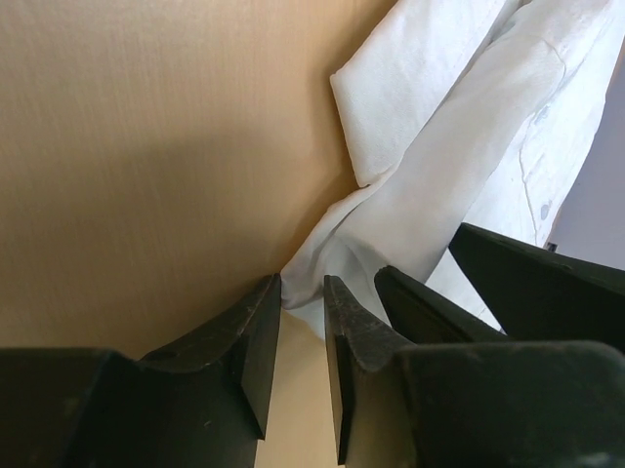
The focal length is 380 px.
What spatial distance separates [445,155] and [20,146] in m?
0.129

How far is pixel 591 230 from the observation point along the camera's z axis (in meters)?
0.638

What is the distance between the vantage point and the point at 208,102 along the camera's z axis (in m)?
0.095

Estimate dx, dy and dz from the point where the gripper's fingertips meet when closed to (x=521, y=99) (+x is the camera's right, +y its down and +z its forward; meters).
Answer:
(0.091, -0.073, 0.003)

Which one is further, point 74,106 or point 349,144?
point 349,144

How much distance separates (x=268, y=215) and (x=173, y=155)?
3.9 cm

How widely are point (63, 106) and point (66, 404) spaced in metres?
0.065

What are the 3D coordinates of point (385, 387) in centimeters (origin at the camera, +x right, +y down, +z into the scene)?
(0.9, 1.7, 4.4)

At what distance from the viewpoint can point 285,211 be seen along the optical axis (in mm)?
131

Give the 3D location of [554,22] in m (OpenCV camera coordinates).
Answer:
(0.104, -0.093, 0.161)

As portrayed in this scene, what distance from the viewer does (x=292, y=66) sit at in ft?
0.358

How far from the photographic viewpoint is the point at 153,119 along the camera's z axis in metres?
0.087

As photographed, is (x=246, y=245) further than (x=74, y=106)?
Yes

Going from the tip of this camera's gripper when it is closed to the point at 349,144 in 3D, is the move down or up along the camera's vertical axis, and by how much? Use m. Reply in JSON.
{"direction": "up", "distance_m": 0.048}

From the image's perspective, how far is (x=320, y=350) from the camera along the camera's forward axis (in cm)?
19.1

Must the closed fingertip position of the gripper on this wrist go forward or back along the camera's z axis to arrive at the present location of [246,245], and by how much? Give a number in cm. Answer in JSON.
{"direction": "back", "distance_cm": 2.5}

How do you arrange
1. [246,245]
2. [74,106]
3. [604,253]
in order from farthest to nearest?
1. [604,253]
2. [246,245]
3. [74,106]

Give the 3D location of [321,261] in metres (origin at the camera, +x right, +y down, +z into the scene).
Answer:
(0.004, 0.008, 0.140)

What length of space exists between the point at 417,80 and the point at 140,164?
9.1 centimetres

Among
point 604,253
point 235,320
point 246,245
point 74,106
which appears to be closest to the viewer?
point 74,106

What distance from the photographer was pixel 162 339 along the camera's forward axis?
0.115 m

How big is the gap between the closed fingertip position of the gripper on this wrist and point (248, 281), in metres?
0.024

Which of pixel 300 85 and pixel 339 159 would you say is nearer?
pixel 300 85

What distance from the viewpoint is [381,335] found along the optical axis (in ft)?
0.278

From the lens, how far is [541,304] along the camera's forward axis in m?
0.133

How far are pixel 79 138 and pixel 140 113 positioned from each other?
14mm
